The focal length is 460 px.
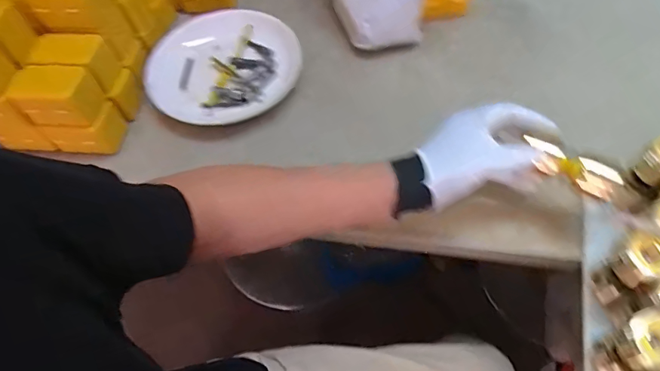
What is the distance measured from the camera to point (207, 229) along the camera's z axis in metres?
0.438

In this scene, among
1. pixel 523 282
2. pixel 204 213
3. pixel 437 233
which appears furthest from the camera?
pixel 523 282

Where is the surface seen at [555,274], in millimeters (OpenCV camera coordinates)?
(546, 216, 1099)

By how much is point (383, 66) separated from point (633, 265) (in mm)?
388

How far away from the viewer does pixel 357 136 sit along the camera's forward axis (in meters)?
0.636

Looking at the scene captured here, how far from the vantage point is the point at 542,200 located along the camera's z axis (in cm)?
49.5

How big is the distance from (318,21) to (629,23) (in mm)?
432

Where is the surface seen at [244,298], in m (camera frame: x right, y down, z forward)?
(-0.213, 0.283, 1.160)

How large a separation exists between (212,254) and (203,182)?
0.243ft

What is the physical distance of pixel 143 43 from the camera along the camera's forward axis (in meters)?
0.633

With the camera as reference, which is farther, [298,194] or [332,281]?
[332,281]

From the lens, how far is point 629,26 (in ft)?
2.027

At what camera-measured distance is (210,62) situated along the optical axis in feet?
2.112

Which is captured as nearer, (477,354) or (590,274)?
(590,274)

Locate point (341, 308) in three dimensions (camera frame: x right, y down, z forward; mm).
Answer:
(30, 318, 1184)

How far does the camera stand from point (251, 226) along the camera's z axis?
445 mm

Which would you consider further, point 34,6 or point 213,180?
point 34,6

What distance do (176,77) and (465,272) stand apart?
842 mm

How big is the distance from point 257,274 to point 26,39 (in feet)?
2.495

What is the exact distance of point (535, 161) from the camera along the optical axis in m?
0.438

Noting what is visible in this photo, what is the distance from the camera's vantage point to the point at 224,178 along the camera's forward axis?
441 mm

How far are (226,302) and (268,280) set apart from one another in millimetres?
113

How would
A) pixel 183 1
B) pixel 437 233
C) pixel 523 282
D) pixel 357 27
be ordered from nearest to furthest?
1. pixel 437 233
2. pixel 357 27
3. pixel 183 1
4. pixel 523 282
